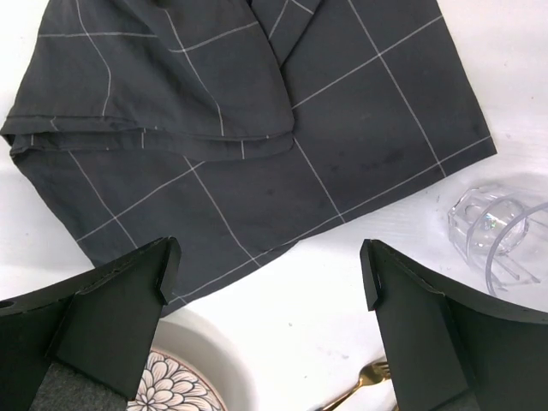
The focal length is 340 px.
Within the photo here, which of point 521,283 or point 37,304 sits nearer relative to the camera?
point 37,304

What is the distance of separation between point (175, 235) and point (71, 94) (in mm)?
145

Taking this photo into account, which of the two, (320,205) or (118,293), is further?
(320,205)

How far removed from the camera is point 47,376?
7.2cm

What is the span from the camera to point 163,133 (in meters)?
0.283

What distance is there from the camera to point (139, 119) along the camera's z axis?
0.261 metres

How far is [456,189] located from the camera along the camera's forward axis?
0.278 metres

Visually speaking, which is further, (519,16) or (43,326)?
(519,16)

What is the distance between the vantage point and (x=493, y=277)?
0.294m

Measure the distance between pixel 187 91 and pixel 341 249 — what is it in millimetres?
183

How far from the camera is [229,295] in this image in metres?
0.323

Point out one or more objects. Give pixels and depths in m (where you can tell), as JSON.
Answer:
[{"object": "gold fork", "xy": [370, 375], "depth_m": 0.331}, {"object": "clear glass", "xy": [492, 231]}, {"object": "cloth mat", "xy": [257, 128], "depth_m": 0.263}]

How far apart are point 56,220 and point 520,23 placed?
0.425 meters

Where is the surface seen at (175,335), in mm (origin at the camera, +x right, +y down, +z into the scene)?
(-109, 135, 340)

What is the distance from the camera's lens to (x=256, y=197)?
0.959 feet

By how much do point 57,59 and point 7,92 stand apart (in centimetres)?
6.2

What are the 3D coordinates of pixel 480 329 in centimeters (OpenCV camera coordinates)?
(3.8, 2.4, 6.3)

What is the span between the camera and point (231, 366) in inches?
13.57
